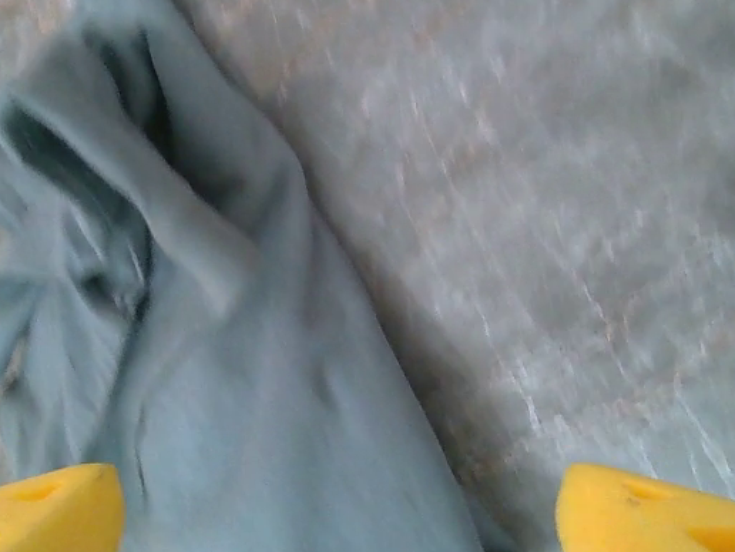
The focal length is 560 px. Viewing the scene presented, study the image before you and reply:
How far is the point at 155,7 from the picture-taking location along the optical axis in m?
0.237

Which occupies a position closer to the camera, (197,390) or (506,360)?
(506,360)

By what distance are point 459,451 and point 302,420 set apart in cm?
5.2

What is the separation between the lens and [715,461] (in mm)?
143

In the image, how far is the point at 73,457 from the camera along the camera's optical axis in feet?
0.740

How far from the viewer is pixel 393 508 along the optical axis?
0.543 feet

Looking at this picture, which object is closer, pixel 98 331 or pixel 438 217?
pixel 438 217

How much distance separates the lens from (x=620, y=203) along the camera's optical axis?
0.487 feet

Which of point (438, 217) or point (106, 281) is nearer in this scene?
point (438, 217)

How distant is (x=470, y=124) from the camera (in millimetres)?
168

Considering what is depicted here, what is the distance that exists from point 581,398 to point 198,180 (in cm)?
13.9

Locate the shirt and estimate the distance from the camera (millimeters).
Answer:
(247, 414), 183 millimeters

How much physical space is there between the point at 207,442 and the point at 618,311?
5.47 inches

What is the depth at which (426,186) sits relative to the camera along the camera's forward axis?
0.586 feet

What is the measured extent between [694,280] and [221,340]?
13.9 cm

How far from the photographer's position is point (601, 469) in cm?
8.7

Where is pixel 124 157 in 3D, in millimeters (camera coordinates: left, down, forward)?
(64, -31, 142)

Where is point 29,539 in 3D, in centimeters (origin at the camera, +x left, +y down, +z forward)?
(4.2, 3.3, 6.6)
